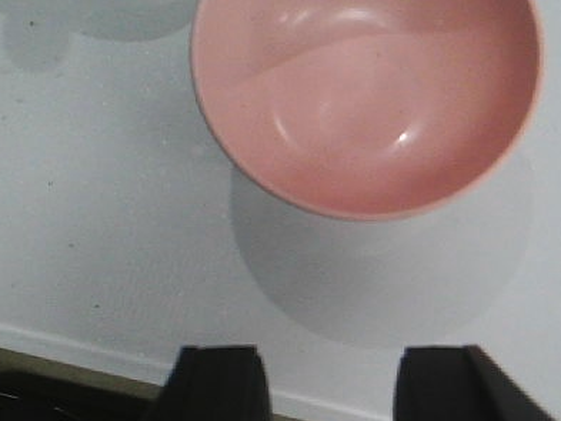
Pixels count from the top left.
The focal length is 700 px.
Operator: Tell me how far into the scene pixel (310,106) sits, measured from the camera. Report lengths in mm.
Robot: 317 mm
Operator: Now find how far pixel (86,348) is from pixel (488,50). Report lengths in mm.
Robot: 215 mm
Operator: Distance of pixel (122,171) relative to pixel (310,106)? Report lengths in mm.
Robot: 90 mm
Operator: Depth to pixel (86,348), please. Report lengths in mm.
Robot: 308 mm
